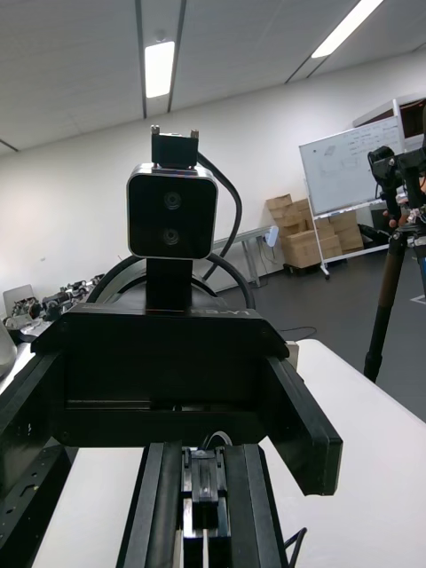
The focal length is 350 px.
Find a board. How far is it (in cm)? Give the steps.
Location: (342, 170)
Edges: (346, 132), (364, 201)
Apparent size = √((364 - 346)² + (201 - 132)²) = 71 px
Actual size ≈ 93.0 cm
Depth = focal length · actual size / apparent size = 350 · 93.0 / 71 = 458.5 cm
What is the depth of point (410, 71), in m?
5.00
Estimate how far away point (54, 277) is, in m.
4.83
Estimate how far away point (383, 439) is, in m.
0.63
